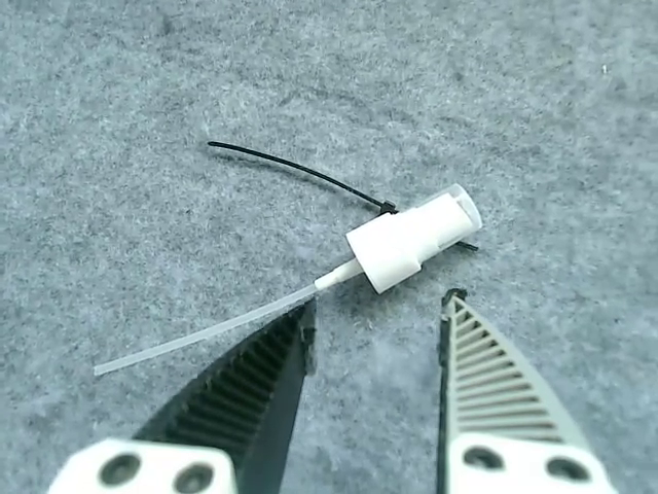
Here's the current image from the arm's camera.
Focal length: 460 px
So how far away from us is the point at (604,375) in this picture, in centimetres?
15 centimetres
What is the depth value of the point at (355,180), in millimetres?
175 millimetres
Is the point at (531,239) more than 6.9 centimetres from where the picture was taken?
yes
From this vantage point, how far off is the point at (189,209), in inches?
7 inches
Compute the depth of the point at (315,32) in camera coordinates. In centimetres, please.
19 centimetres
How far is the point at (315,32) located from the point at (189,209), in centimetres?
9 centimetres
